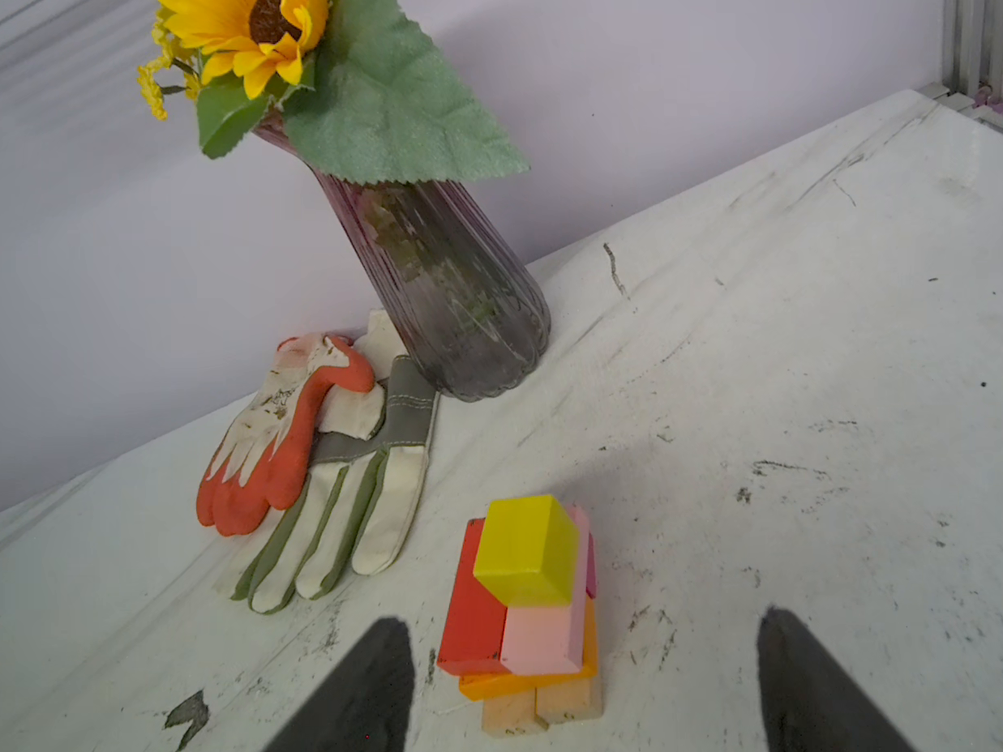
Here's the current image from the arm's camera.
> From the pink block at (546, 632), is the orange-and-white glove down or up in the frame?
[1] down [2] up
[2]
> With respect to the orange-and-white glove, is the pink block at (546, 632) on the right or the left as seen in the photo?
[1] right [2] left
[1]
> To reach the orange-and-white glove, does the yellow block at (524, 568) need to go left or right, judging by the image?
[1] left [2] right
[1]
> Going by the picture alone, is the orange-and-white glove up or down from the red block at (475, 618)? Pick one.
[1] up [2] down
[1]
> To end up at the orange-and-white glove, should the red block at (475, 618) be nudged left or right?
[1] right [2] left
[2]
